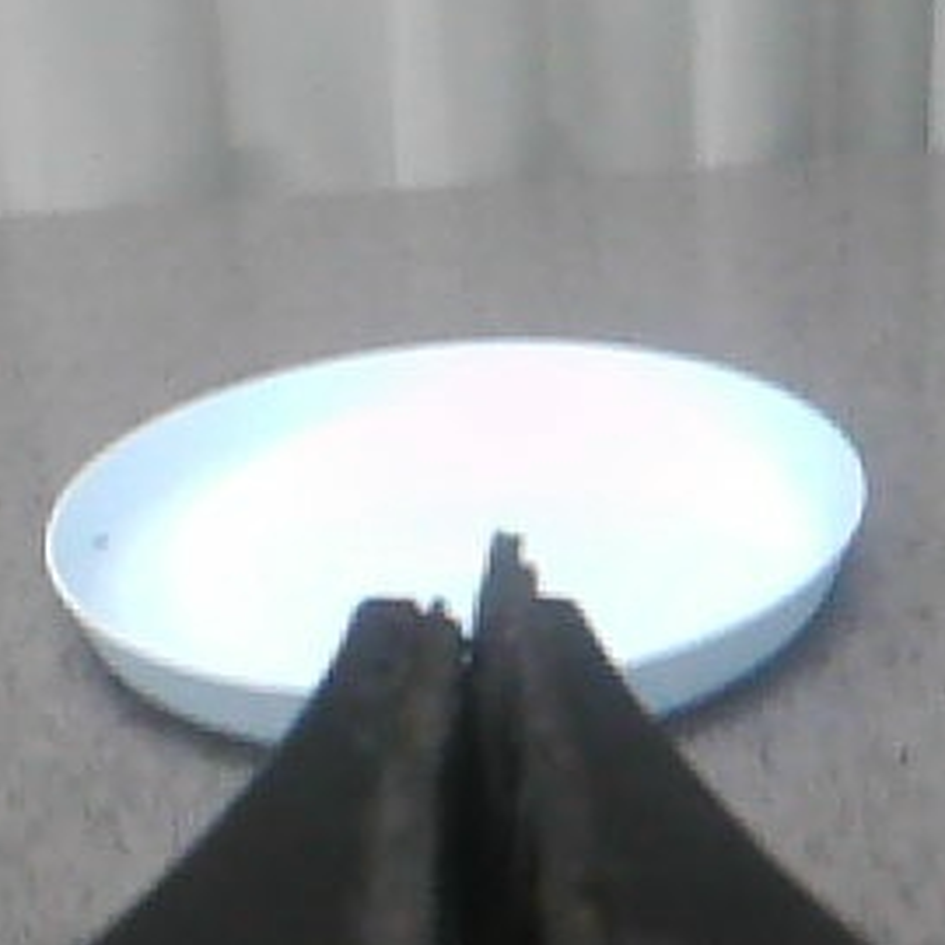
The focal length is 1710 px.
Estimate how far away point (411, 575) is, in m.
0.394
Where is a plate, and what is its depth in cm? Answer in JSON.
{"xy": [677, 495], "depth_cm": 42.2}
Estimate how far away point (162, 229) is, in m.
0.720
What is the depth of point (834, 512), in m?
0.375
